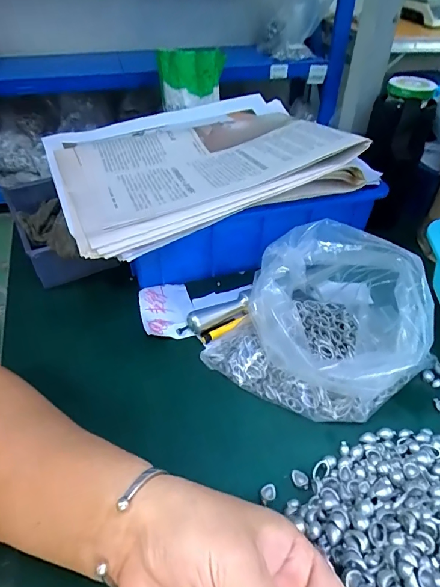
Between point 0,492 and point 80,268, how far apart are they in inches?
10.00

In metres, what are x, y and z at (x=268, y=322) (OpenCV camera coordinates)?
(0.040, 0.024, 0.333)

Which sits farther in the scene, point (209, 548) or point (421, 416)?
point (421, 416)

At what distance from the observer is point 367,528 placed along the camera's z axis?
0.238m

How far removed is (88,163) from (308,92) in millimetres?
1569

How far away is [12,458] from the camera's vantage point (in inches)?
8.99

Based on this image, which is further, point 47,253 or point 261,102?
point 261,102

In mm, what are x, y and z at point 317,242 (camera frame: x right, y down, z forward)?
(89, -46, 368)

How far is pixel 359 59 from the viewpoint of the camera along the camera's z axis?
17.13 inches

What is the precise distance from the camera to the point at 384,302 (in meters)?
0.338

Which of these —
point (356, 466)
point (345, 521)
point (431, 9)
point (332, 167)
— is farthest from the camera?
point (431, 9)

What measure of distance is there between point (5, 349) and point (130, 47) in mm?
1986

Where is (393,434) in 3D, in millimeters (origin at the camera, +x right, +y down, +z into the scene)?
(134, 109, 311)

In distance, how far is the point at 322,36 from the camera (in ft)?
5.069

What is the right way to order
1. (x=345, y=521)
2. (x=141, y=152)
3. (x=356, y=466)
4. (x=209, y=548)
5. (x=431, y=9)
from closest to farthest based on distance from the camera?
(x=209, y=548), (x=345, y=521), (x=356, y=466), (x=141, y=152), (x=431, y=9)

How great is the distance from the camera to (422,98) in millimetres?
417

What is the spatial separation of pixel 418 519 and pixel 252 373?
0.152m

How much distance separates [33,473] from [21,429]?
1.40 inches

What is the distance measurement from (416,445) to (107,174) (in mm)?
372

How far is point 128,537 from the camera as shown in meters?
0.195

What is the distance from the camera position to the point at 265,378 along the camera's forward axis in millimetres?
337

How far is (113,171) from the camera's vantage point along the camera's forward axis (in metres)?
0.416

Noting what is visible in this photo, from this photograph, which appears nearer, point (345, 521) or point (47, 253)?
point (345, 521)
